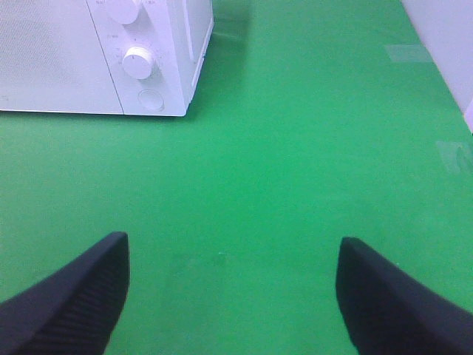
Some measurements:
Width across the round button at x=138, y=62, please. Answer: approximately 3.4 cm
Depth estimate for the round button at x=138, y=62, please. Answer: approximately 45.1 cm
